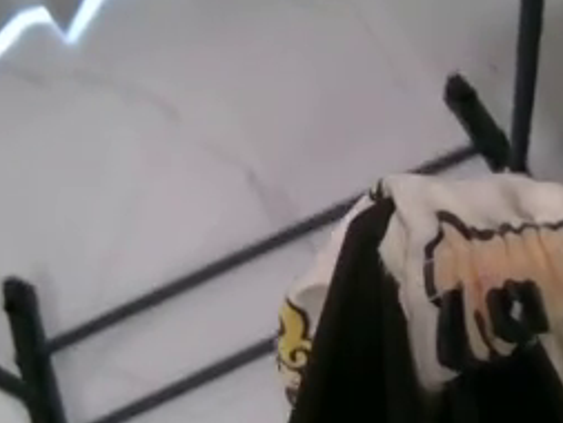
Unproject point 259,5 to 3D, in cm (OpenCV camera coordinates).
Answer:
(-3.7, -37.2, 133.6)

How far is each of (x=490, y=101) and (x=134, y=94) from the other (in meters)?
0.605

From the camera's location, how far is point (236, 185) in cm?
113.6

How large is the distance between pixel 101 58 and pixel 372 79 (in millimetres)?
502

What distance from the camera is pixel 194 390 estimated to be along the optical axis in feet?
3.168

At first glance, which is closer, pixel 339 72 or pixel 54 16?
pixel 339 72

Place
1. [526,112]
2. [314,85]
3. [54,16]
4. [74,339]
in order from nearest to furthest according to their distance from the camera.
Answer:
[526,112], [74,339], [314,85], [54,16]

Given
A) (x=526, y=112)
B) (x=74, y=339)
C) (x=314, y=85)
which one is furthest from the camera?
(x=314, y=85)

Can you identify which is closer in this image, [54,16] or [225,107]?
[225,107]

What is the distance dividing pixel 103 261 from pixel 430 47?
24.81 inches

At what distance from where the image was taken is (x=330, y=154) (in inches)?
44.44

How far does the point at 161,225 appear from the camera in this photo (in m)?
1.127

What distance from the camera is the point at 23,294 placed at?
1078 mm

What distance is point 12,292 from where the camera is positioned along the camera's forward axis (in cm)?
107.3

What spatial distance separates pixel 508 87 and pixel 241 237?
47.9cm

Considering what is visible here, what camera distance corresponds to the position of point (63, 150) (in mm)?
1252

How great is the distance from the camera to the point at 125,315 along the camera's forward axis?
3.446 feet

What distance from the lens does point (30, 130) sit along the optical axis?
1.293 metres

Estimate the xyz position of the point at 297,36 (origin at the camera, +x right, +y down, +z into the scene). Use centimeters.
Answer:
(3.1, -30.3, 127.7)

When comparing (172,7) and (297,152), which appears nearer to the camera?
(297,152)

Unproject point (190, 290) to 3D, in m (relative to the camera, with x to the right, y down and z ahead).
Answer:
(-0.129, 0.117, 1.053)

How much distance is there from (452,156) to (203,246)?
0.397 metres

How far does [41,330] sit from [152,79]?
48.0cm
